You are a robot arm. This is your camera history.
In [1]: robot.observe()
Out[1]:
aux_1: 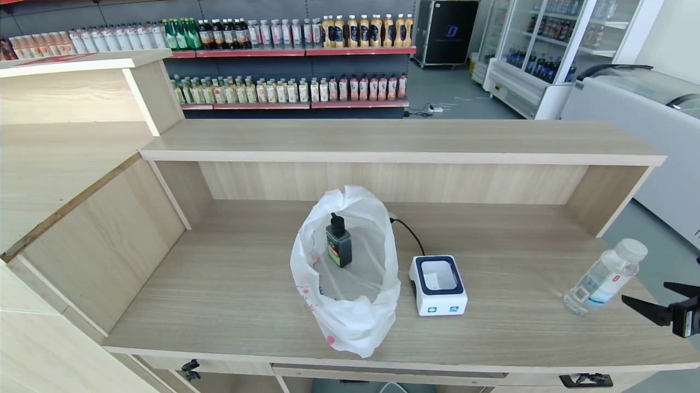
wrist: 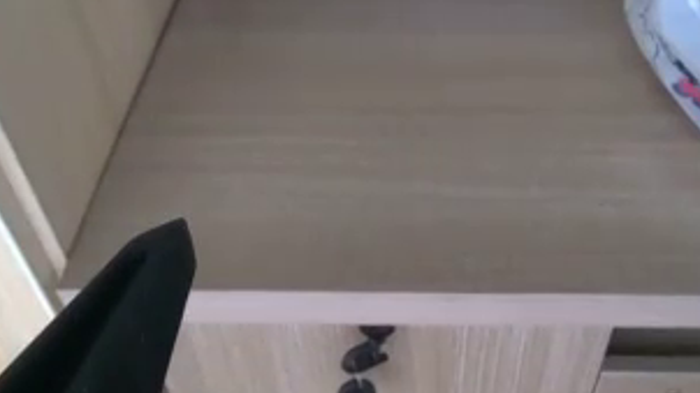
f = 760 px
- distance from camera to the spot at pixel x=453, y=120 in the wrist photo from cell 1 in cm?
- 52.9 cm
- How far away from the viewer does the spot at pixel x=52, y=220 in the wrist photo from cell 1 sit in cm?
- 43.9 cm
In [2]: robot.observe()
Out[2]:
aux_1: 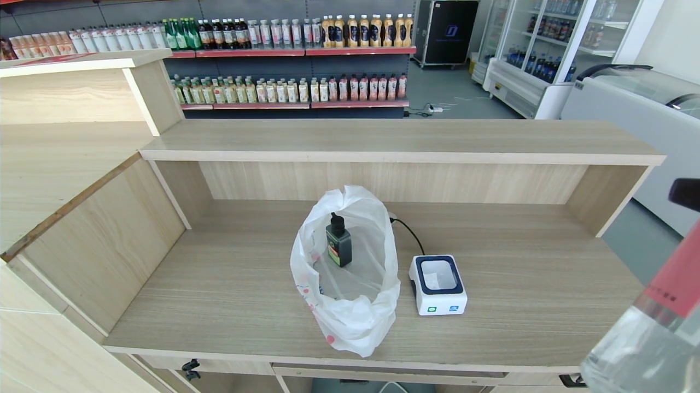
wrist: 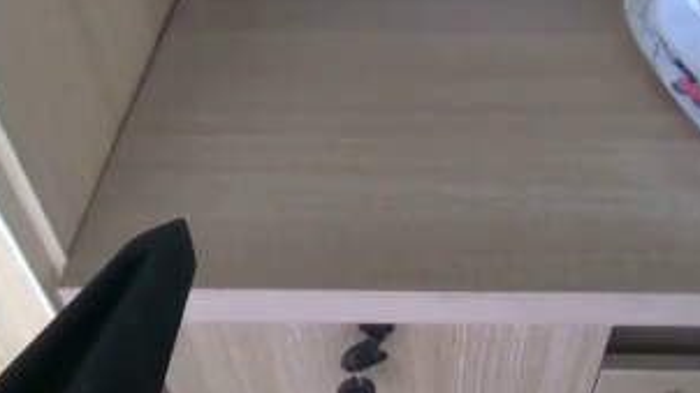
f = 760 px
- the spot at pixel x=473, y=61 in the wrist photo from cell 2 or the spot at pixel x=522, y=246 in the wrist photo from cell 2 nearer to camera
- The spot at pixel x=522, y=246 in the wrist photo from cell 2
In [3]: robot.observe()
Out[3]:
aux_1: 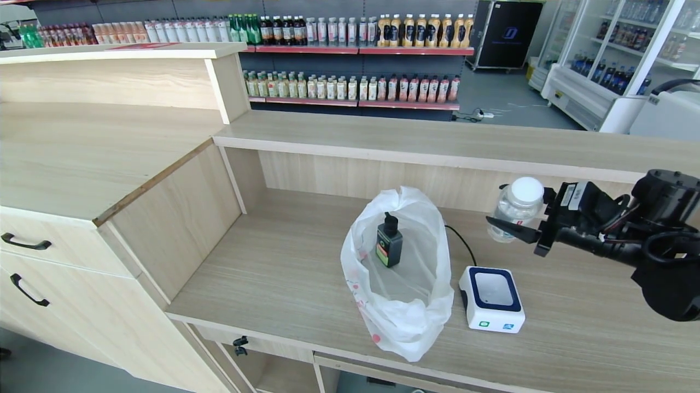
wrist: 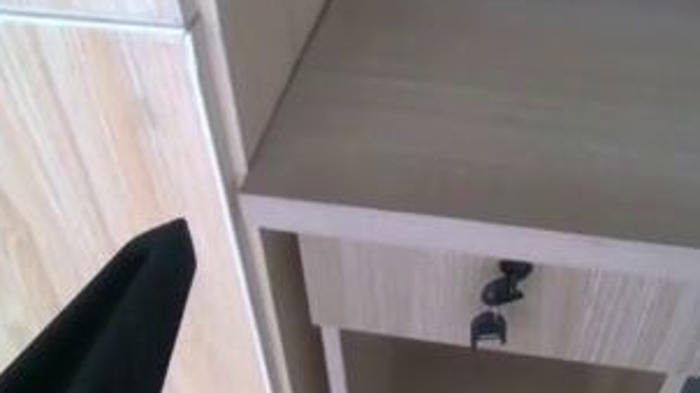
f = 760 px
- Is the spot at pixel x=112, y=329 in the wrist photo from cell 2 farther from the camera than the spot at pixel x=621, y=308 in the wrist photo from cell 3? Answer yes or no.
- No
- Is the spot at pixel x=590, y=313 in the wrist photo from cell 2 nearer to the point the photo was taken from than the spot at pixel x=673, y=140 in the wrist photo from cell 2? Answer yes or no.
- Yes
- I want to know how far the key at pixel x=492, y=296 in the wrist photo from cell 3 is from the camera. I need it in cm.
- 48.1 cm
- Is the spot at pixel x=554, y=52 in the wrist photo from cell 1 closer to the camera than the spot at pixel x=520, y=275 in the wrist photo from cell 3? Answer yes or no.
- No
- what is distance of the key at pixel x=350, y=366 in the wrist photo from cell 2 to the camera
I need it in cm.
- 45.4 cm
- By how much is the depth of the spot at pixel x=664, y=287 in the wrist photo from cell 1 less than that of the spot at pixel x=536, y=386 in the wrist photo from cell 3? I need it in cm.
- 59.9 cm
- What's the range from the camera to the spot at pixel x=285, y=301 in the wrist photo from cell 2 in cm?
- 43.3 cm
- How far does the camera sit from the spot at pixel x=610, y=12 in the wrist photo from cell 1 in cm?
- 62.2 cm
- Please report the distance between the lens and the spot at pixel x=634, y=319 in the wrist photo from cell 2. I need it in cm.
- 42.4 cm
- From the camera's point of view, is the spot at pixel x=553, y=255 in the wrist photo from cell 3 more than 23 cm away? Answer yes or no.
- Yes
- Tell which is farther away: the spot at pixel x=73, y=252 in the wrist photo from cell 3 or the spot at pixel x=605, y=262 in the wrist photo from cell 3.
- The spot at pixel x=73, y=252 in the wrist photo from cell 3
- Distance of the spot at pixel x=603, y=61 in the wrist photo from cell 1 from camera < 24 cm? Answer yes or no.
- No
